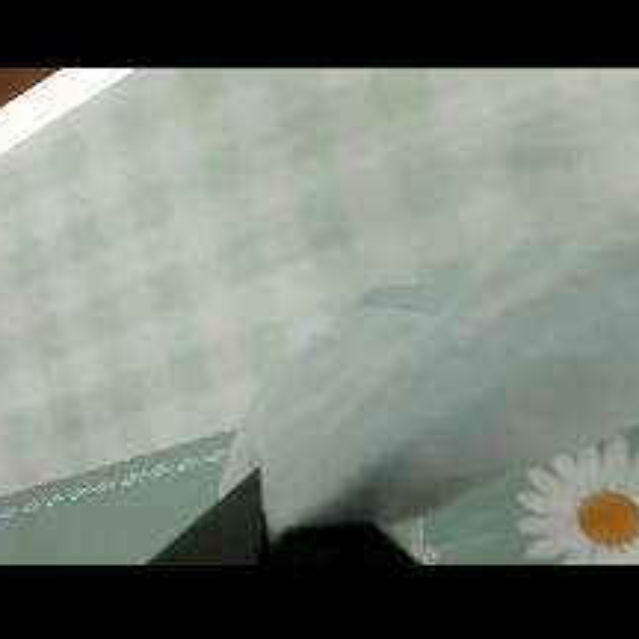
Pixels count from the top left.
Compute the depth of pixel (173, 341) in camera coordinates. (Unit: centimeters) Somewhere near 61.3 cm.
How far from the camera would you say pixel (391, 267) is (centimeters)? The depth is 53.5 cm.
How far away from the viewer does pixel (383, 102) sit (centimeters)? 53.6 cm or so.
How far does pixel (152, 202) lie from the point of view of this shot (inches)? It's 24.4 in away.
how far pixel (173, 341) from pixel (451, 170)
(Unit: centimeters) Roughly 28.3 cm in a straight line.
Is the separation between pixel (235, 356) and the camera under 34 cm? no
